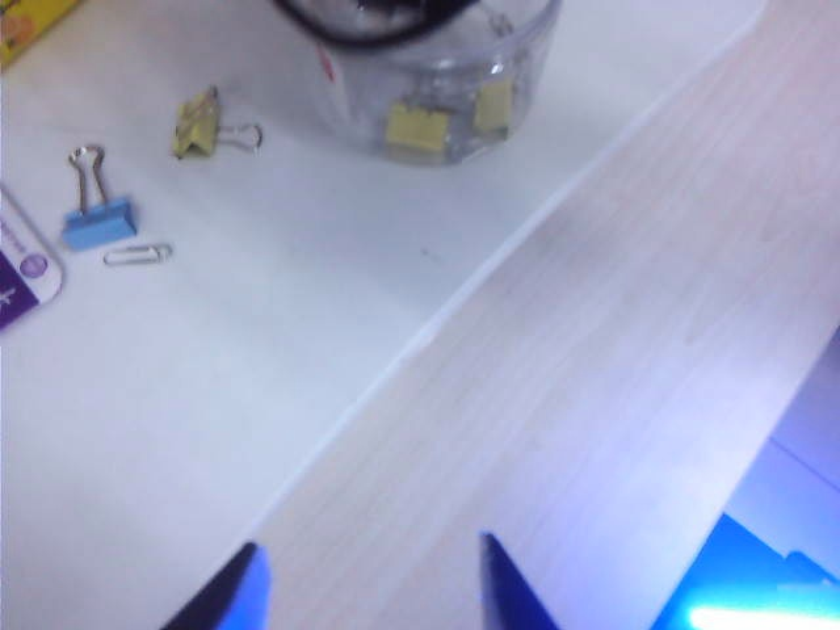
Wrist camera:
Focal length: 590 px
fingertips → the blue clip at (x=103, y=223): 8.3 inches.
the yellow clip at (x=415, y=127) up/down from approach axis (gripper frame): 0.9 inches up.
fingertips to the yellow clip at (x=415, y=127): 8.4 inches.
